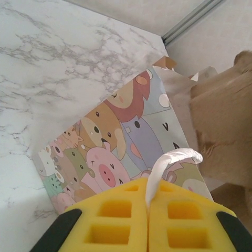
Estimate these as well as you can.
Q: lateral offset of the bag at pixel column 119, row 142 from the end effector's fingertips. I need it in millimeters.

26 millimeters left.

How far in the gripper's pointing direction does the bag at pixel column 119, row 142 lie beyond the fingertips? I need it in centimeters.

7.5 centimeters.

